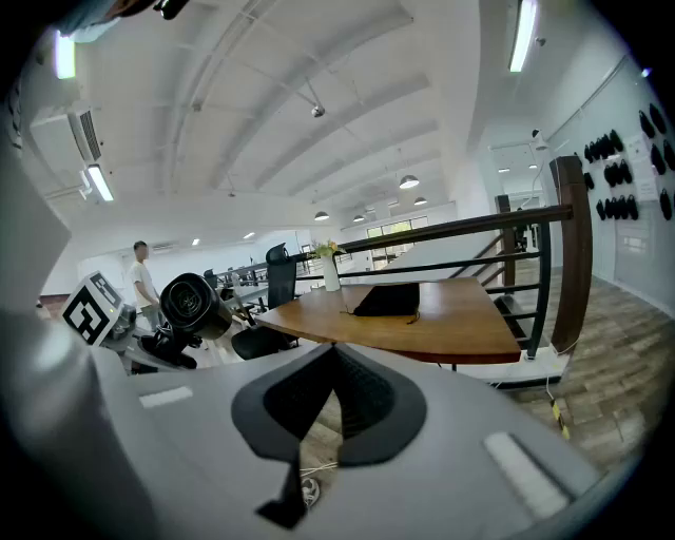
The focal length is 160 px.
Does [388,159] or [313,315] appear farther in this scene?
[388,159]

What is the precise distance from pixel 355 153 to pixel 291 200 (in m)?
2.767

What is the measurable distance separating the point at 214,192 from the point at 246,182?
3.202 ft

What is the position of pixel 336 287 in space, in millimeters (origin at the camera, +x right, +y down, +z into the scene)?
(18, 144, 1064)

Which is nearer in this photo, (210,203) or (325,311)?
(325,311)

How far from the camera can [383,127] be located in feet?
9.742

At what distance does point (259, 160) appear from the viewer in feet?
11.455

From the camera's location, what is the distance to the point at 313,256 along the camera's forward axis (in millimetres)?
1108

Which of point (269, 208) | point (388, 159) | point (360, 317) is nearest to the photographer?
point (360, 317)

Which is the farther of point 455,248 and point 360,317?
point 455,248

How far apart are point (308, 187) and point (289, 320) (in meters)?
5.292

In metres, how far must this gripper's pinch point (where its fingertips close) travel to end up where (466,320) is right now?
0.493

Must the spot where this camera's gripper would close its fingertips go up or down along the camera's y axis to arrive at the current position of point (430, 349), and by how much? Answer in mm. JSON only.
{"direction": "down", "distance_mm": 151}

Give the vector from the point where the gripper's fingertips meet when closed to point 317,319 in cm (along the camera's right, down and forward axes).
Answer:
(-6.2, 17.5, 55.6)

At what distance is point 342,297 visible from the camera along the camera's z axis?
873 millimetres

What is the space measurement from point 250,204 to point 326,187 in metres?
2.618

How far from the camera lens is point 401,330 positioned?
442mm

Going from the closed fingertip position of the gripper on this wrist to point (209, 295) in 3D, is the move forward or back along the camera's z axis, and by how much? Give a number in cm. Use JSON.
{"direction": "forward", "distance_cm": 4.4}

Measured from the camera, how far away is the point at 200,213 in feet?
11.661

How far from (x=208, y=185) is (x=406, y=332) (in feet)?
17.432

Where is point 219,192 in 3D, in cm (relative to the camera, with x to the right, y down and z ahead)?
(-335.3, -215.9, 387.0)

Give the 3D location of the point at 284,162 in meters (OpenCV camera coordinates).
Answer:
(-1.372, -2.834, 3.854)

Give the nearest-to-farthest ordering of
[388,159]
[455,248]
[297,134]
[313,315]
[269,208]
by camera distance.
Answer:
[313,315] → [455,248] → [297,134] → [388,159] → [269,208]

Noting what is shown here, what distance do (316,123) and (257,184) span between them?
2.526 meters

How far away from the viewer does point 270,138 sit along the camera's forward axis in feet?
9.646

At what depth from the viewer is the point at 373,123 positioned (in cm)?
289.6

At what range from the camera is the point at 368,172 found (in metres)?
4.665
